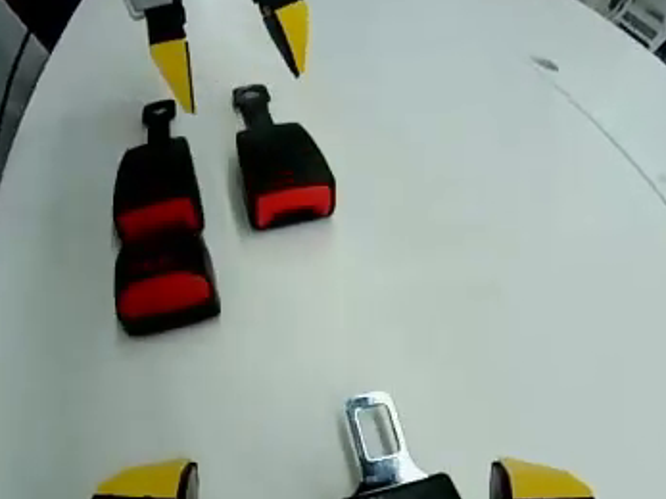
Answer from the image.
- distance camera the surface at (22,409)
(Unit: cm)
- Depth: 15.6 centimeters.
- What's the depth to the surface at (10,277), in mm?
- 204 millimeters.
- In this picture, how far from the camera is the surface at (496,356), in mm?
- Approximately 207 millimeters.
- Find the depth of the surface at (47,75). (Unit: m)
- 0.362 meters.
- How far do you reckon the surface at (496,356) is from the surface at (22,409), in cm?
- Roughly 26.1 centimeters.
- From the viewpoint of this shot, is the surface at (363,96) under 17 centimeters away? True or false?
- False.
